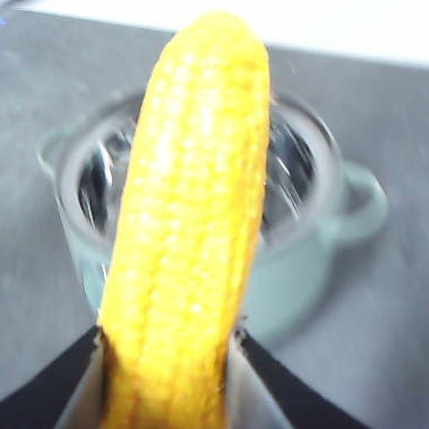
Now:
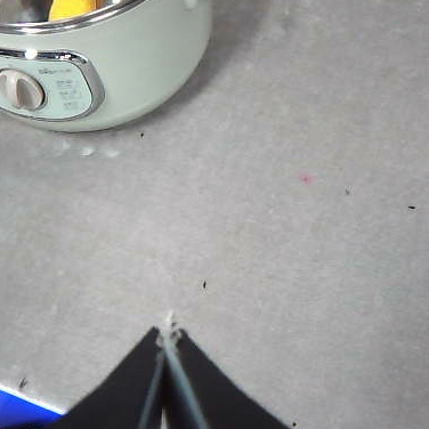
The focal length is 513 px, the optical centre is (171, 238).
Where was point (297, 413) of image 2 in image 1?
out of view
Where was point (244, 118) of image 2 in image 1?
[367, 356]
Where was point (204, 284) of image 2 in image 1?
out of view
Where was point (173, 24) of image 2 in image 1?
[305, 262]
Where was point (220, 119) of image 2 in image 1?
[340, 354]
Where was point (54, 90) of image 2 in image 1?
hidden
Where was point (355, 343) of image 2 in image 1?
out of view
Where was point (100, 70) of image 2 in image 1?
hidden
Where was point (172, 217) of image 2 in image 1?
out of view
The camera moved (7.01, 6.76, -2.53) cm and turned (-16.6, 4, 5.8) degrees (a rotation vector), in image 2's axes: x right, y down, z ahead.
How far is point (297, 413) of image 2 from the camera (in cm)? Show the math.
In image 1: out of view, so can't triangulate
Depth by eye ≈ 37.2 cm
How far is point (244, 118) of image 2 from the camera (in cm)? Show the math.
In image 1: (367, 356)
Lens distortion: small
Without the rotation = (367, 356) rotated by (16.6, -4, -5.8) degrees = (327, 187)
Disparity in x = 327 - 244 = 83 px
Pixels from centre = 327 - 171 = 156 px
Depth = (focal length · move right - pixels from centre · move ahead) / disparity = (513 · 7.01 - 156 · (-2.53)) / 83 = (3596.13 - (-394.68)) / 83 = 3990.81 / 83 = 48.1 cm
